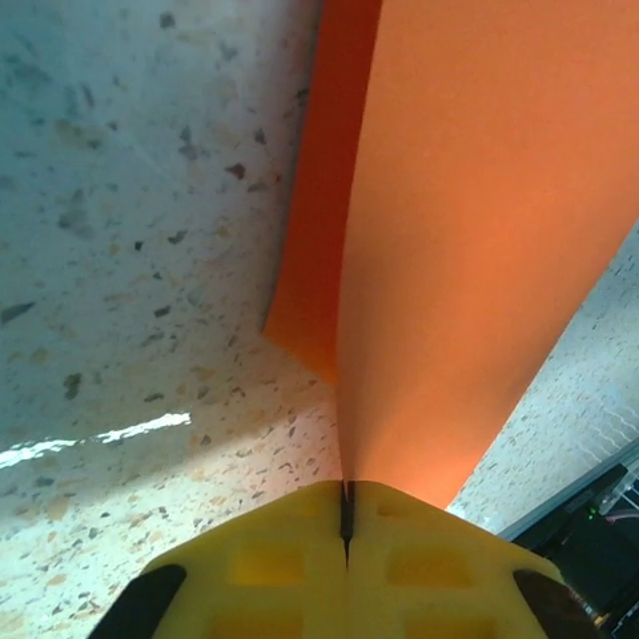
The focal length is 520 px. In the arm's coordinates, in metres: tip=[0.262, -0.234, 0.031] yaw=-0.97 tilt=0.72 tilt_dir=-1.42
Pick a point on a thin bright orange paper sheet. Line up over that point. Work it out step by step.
Thin bright orange paper sheet: pixel (478, 183)
Where the gripper would land: (283, 429)
Error right in the picture ≈ 0.040 m
Error up in the picture ≈ 0.046 m
Picture right, in the arm's axes = (cos(yaw), sin(yaw)) = (cos(-0.97), sin(-0.97)) = (0.565, -0.825)
Picture up, in the arm's axes = (-sin(yaw), cos(yaw)) = (0.825, 0.565)
Move = error right * picture right + error up * picture up = 0.040 * (0.565, -0.825) + 0.046 * (0.825, 0.565) = (0.061, -0.007) m
Target = tip + move = (0.262, -0.234) + (0.061, -0.007) = (0.323, -0.241) m
Distance to move = sqrt(0.061^2 + (-0.007)^2) = 0.061 m
Lined up before moving (within 0.02 m)? 0.061 >= 0.02, so no
